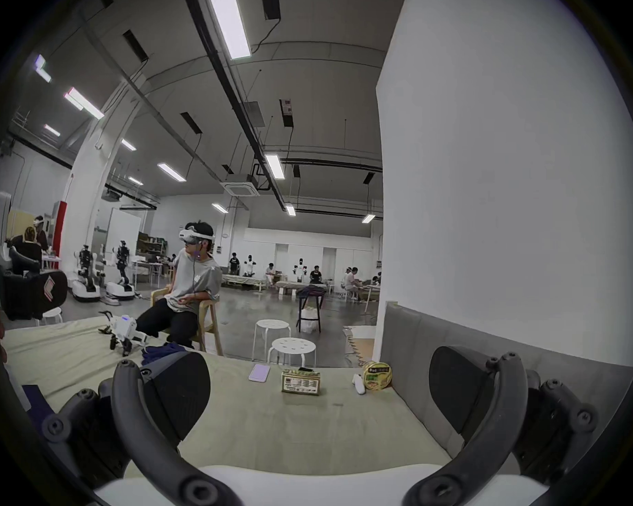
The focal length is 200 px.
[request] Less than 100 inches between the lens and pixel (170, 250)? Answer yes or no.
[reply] No.
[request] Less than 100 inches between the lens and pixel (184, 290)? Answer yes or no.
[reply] Yes.
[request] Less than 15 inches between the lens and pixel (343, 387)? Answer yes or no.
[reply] No.
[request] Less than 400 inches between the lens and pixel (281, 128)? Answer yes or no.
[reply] Yes.
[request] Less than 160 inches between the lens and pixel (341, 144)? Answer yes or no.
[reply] No.
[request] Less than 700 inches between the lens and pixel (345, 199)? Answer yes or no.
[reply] Yes.
